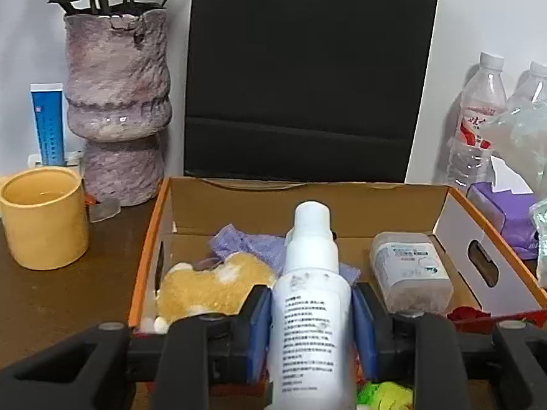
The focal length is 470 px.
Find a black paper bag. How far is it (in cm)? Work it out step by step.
Pixel: (311, 68)
Endpoints: (188, 53), (425, 71)
Span in pixels = sqrt((425 - 188)^2 + (71 - 53)^2) = 238 px
Physical span ≈ 25.4 cm
Depth = focal length * physical span / span in pixels = 470 * 25.4 / 238 = 50.2 cm
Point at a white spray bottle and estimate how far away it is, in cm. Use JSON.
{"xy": [311, 323], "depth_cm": 13.0}
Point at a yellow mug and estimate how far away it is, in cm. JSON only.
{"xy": [43, 226], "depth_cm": 40.4}
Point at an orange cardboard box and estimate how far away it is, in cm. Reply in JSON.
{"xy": [501, 245], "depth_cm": 43.2}
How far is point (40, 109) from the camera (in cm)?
51.4
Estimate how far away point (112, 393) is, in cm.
7.5
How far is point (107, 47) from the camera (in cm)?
45.6
